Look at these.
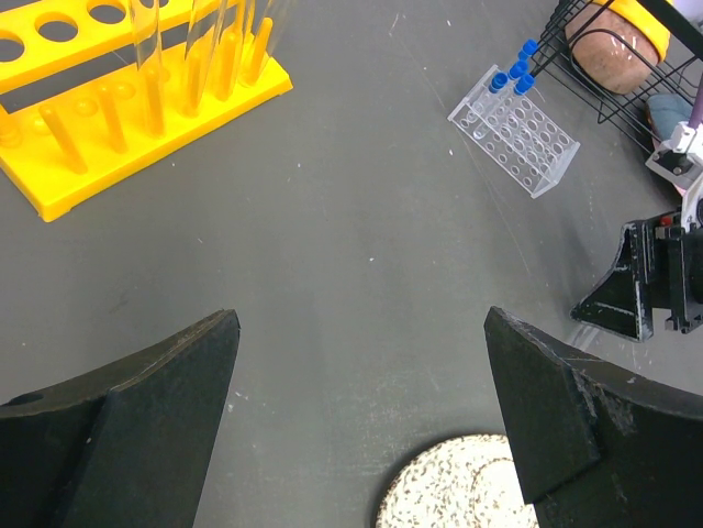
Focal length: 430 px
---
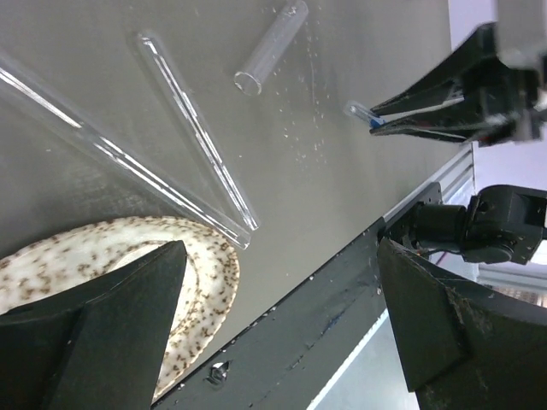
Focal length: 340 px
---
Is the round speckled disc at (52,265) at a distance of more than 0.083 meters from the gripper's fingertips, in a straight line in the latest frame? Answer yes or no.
yes
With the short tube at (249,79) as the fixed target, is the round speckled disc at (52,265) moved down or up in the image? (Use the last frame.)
up
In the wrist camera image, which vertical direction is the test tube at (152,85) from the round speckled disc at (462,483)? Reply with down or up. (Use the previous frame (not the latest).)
up
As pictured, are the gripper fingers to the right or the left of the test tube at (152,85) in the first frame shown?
right
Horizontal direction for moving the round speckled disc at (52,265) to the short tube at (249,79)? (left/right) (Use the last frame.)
right
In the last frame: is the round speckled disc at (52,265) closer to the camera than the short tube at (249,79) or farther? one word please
closer
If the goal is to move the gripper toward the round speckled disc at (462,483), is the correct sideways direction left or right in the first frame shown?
right
